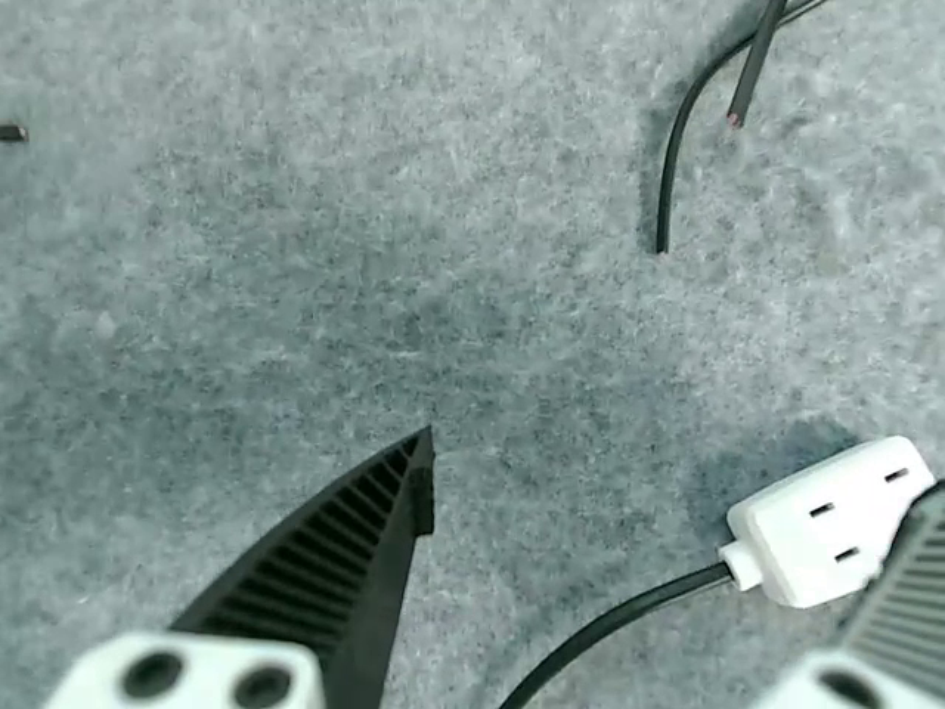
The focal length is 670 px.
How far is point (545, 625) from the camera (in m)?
0.184
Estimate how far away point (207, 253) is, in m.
0.196
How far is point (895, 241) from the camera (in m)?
0.192
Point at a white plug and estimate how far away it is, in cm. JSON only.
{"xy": [815, 535], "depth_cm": 16.7}
